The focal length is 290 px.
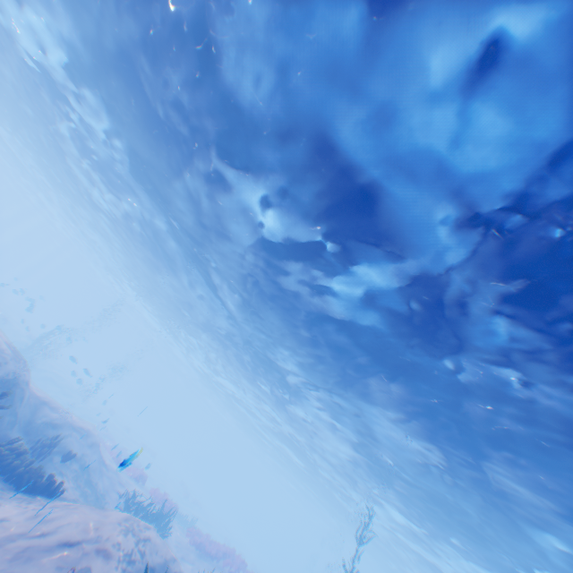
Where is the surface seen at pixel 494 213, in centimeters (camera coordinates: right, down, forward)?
(460, -161, 633)

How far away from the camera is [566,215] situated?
557cm

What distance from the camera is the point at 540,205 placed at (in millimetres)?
5734

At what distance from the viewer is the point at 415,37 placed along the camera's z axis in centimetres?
543

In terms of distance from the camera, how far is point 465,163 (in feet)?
20.1

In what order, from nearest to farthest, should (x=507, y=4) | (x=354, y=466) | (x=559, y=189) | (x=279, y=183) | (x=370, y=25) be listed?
1. (x=507, y=4)
2. (x=559, y=189)
3. (x=370, y=25)
4. (x=279, y=183)
5. (x=354, y=466)

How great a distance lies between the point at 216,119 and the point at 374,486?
28.1 meters

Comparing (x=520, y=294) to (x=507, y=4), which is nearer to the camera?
(x=507, y=4)

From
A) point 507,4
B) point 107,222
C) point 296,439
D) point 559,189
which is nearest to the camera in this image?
point 507,4

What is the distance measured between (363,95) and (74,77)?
1670cm

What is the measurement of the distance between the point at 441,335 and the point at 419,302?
140 cm

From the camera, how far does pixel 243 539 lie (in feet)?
190

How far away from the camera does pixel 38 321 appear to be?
52750 millimetres

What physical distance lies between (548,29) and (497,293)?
17.2 feet

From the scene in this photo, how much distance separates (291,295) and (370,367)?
5.01 meters

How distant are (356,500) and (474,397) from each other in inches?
1113

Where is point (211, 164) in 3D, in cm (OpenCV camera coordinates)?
(-310, -507, 1188)

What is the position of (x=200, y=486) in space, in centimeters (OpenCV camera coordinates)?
(-2000, 4680, 6700)

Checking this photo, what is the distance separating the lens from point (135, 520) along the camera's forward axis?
8.39 meters

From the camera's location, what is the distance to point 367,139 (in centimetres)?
715

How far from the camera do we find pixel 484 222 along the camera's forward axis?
6566 mm

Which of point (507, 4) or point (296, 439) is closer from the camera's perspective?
point (507, 4)

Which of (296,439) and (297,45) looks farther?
(296,439)
